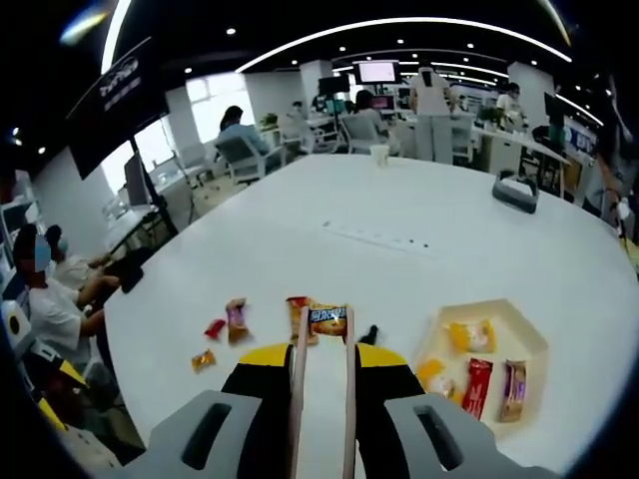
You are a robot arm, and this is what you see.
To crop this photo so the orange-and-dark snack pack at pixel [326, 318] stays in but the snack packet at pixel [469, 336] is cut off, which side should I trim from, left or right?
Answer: Right.
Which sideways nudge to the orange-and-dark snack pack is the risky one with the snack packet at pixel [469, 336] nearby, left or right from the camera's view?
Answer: Right.
